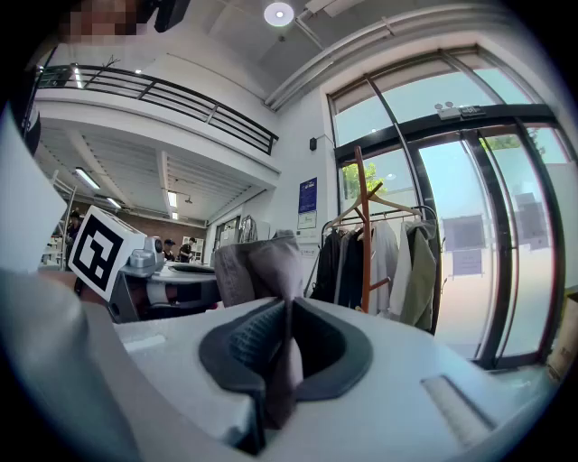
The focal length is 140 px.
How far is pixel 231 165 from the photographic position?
1.675 meters

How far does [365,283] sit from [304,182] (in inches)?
57.80

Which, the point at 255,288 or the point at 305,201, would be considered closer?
the point at 255,288

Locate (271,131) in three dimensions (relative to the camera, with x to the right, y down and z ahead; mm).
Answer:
(-378, -2047, 2407)

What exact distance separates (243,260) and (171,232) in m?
5.483

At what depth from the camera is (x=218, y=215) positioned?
4.025 m

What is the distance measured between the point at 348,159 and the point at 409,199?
36.09 inches

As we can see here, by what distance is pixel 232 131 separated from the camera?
187.3 cm

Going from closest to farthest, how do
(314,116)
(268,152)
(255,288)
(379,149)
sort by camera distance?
(255,288) < (379,149) < (314,116) < (268,152)

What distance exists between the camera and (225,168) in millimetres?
1701

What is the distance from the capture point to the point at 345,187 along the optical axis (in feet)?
5.351

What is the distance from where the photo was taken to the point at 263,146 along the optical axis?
225.4 cm

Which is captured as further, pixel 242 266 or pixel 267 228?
pixel 267 228

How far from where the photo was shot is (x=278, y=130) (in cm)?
248.5

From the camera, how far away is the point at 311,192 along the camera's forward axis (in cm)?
157.6

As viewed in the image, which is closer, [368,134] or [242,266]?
[242,266]

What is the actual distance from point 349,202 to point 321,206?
40.0 cm

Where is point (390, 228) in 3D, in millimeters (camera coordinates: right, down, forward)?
(800, -20, 939)

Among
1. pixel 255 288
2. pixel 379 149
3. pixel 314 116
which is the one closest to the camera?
pixel 255 288

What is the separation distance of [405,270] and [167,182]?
3.956 m

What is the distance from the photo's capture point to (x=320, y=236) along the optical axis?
1.389m

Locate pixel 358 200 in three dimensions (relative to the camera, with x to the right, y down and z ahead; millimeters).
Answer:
(309, -138, 572)

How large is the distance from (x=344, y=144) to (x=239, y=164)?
147.1cm
